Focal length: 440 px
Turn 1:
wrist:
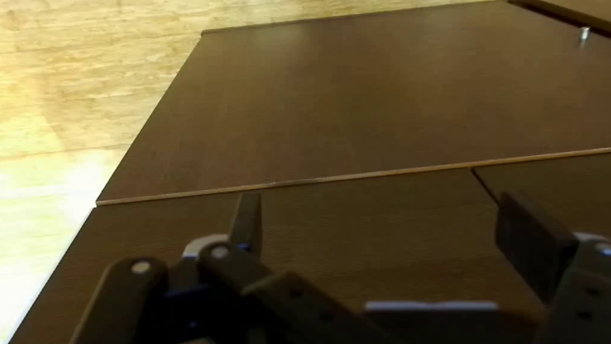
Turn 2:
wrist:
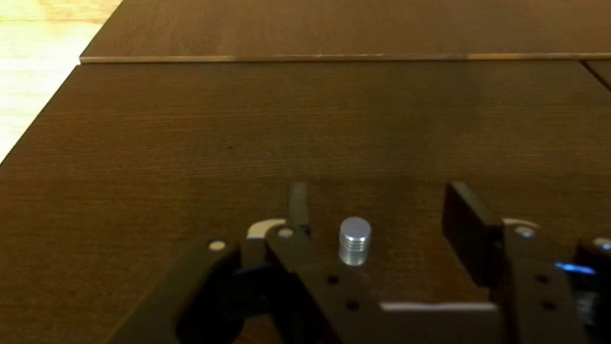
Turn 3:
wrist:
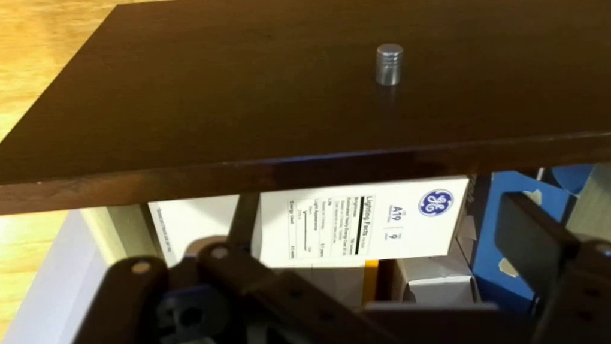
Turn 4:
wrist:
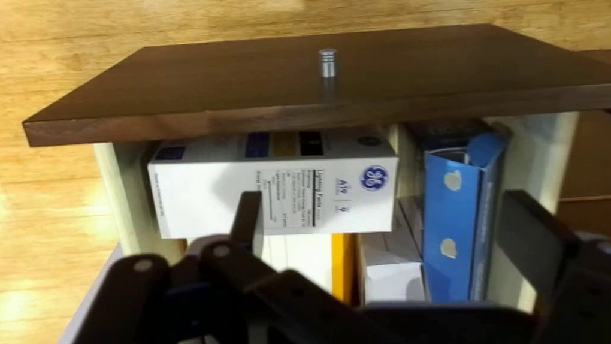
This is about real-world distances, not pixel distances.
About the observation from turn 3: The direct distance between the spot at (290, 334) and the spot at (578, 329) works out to 5.2cm.
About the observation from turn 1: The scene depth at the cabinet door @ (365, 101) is 55.8cm.
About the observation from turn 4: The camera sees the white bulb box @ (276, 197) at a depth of 31.5cm.
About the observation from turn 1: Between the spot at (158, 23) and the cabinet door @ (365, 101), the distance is 67.6cm.
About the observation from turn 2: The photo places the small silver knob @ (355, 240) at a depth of 16.4cm.
